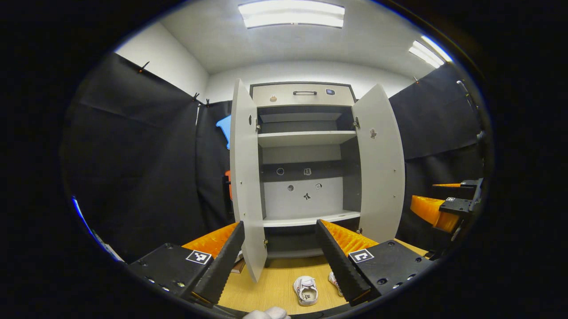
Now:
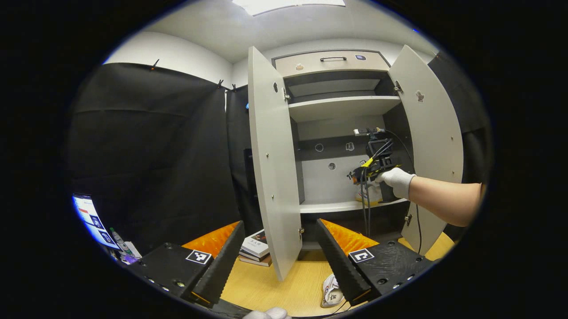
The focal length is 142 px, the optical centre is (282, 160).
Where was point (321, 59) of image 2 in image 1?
[294, 92]
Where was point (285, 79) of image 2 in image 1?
[258, 108]
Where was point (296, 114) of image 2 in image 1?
[263, 142]
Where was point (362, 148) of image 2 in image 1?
[318, 173]
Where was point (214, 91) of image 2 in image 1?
[189, 104]
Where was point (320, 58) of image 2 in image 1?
[293, 91]
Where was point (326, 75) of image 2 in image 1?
[295, 108]
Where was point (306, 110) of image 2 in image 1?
[272, 139]
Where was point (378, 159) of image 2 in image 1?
moved
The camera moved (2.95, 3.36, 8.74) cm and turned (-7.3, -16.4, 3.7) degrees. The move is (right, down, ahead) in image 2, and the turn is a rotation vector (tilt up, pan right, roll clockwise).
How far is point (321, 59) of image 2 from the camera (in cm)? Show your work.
Same point in image 1: (294, 92)
Lens distortion: too large to triangulate
Depth by eye: about 45.2 cm
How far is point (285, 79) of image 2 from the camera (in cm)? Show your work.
Same point in image 1: (258, 108)
Lens distortion: too large to triangulate
Depth by eye: about 51.3 cm
